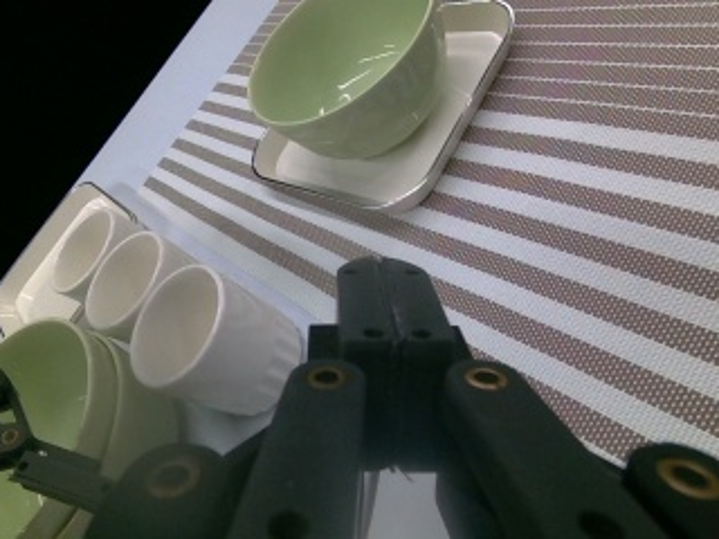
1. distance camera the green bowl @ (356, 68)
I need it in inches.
12.8
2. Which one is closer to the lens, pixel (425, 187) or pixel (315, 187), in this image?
pixel (425, 187)
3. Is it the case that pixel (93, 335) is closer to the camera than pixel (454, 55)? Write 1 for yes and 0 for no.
1
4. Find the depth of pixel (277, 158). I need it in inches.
13.9
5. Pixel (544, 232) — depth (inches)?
9.0
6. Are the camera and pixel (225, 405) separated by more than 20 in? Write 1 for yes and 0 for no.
0
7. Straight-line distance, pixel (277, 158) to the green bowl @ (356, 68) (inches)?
3.3
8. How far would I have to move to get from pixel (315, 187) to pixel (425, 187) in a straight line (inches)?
3.4
